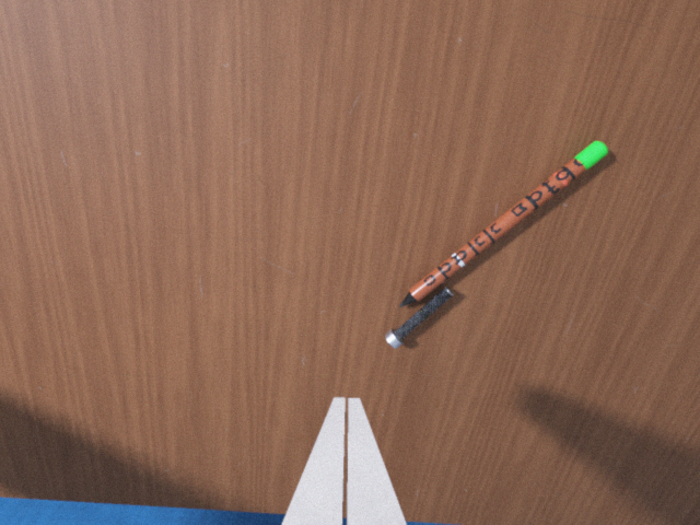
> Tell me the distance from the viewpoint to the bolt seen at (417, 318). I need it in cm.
18.2 centimetres.
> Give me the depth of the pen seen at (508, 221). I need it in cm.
16.3 centimetres.
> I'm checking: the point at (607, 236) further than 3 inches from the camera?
Yep.
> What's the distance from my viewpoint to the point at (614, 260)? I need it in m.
0.179 metres.
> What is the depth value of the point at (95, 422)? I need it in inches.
8.3 inches.
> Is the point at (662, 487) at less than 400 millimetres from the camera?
Yep.
